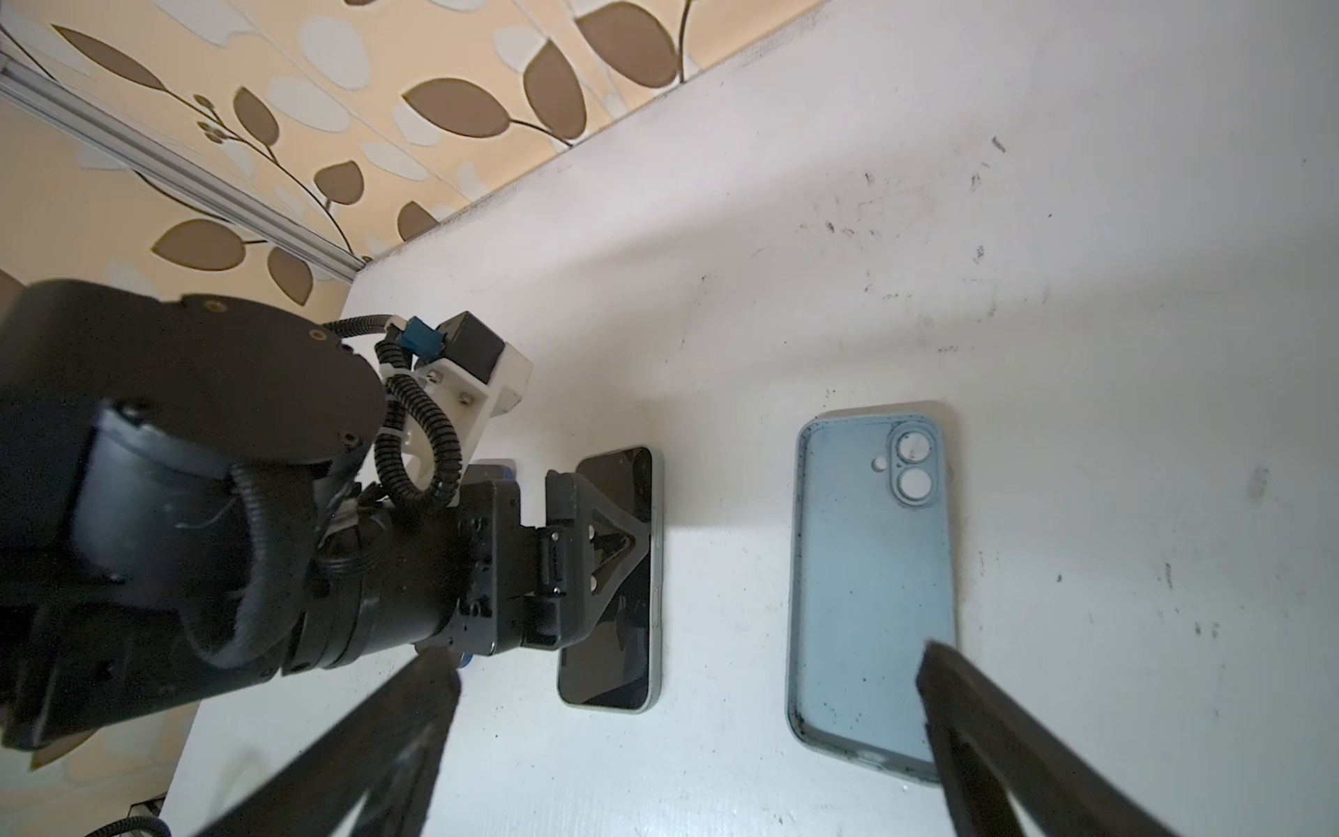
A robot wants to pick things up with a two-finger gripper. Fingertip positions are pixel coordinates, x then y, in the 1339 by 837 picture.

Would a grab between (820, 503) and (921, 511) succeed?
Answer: No

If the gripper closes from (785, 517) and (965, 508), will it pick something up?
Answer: Yes

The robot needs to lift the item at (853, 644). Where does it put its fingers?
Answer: [[782, 568], [970, 568]]

